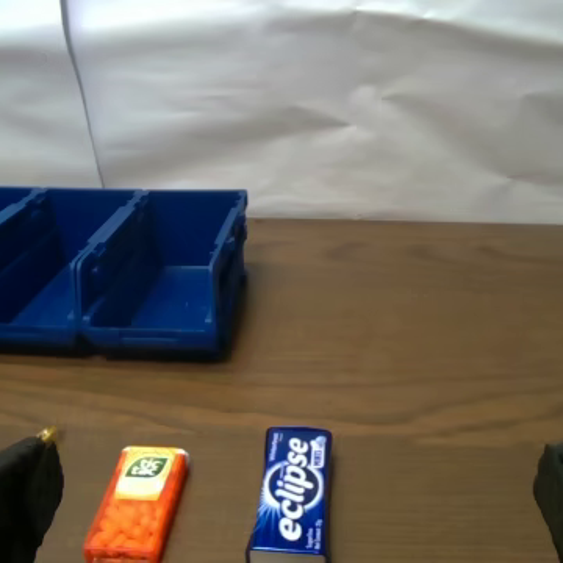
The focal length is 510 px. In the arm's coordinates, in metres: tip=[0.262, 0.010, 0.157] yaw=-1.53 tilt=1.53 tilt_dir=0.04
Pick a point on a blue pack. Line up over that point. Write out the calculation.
Blue pack: pixel (286, 493)
Spot straight below the gripper: below the image
Gap right in the image: about -0.011 m
Gap up in the image: about 0.094 m
Image right, in the arm's axes = (cos(yaw), sin(yaw)) = (cos(-1.53), sin(-1.53)) = (0.041, -0.999)
Image up, in the arm's axes = (-sin(yaw), cos(yaw)) = (0.999, 0.041)
Move = gap right * image right + gap up * image up = -0.011 * (0.041, -0.999) + 0.094 * (0.999, 0.041) = (0.093, 0.015) m
New position = tip + move = (0.262, 0.010) + (0.093, 0.015) = (0.355, 0.025) m
Length of the move = sqrt(0.093^2 + 0.015^2) = 0.094 m
Lined up before the move (within 0.02 m)? 0.094 >= 0.02, so no
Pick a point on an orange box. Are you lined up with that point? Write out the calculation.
Orange box: pixel (133, 479)
Spot straight below the gripper: below the image
Gap right in the image: about -0.096 m
Gap up in the image: about 0.112 m
Image right, in the arm's axes = (cos(yaw), sin(yaw)) = (cos(-1.53), sin(-1.53)) = (0.041, -0.999)
Image up, in the arm's axes = (-sin(yaw), cos(yaw)) = (0.999, 0.041)
Move = gap right * image right + gap up * image up = -0.096 * (0.041, -0.999) + 0.112 * (0.999, 0.041) = (0.108, 0.100) m
New position = tip + move = (0.262, 0.010) + (0.108, 0.100) = (0.370, 0.110) m
Length of the move = sqrt(0.108^2 + 0.100^2) = 0.147 m
Lined up (within 0.02 m)? 0.147 >= 0.02, so no
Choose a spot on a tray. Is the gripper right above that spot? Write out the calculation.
Tray: pixel (41, 268)
Spot straight below the gripper: below the image
Gap right in the image: about -0.248 m
Gap up in the image: about 0.338 m
Image right, in the arm's axes = (cos(yaw), sin(yaw)) = (cos(-1.53), sin(-1.53)) = (0.041, -0.999)
Image up, in the arm's axes = (-sin(yaw), cos(yaw)) = (0.999, 0.041)
Move = gap right * image right + gap up * image up = -0.248 * (0.041, -0.999) + 0.338 * (0.999, 0.041) = (0.327, 0.262) m
New position = tip + move = (0.262, 0.010) + (0.327, 0.262) = (0.589, 0.272) m
Length of the move = sqrt(0.327^2 + 0.262^2) = 0.419 m
Lined up (within 0.02 m)? 0.419 >= 0.02, so no
